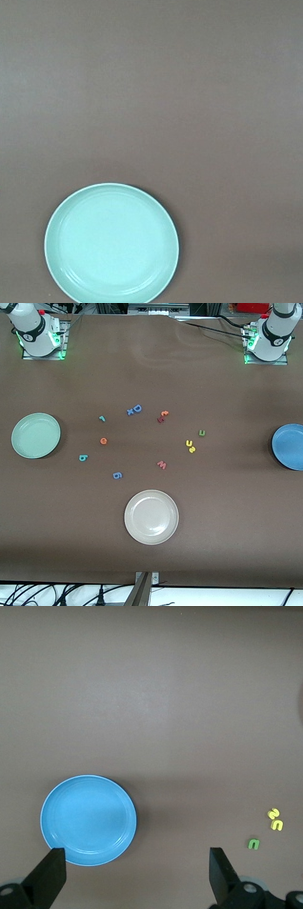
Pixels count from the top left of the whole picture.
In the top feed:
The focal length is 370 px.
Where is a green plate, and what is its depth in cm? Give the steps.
Position in the image: (110, 247)
Edges: (44, 247), (179, 247)
Size in the image = 179 - 44 = 135 px
Actual size ≈ 20.1 cm
Distance from the camera = focal length * actual size / size in the image = 370 * 20.1 / 135 = 55.1 cm
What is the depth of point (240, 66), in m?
0.528
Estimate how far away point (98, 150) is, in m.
0.549
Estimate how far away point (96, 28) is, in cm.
52.2
